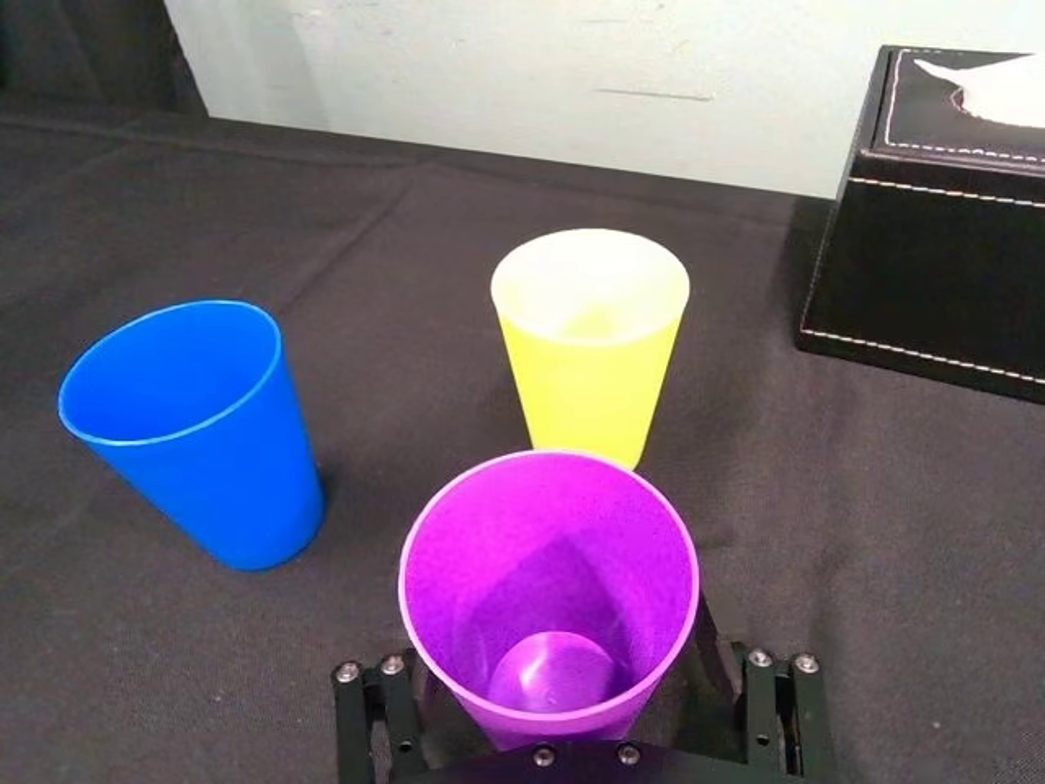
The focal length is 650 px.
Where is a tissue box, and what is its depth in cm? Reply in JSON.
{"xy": [947, 214], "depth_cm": 23.3}
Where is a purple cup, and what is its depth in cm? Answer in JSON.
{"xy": [551, 606], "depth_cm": 19.8}
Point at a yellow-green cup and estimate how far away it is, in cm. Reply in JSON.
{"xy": [588, 343], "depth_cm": 18.6}
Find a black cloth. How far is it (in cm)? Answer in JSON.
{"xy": [165, 655], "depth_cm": 21.3}
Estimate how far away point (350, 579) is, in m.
0.230
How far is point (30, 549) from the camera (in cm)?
24.6
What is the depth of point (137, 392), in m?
0.212
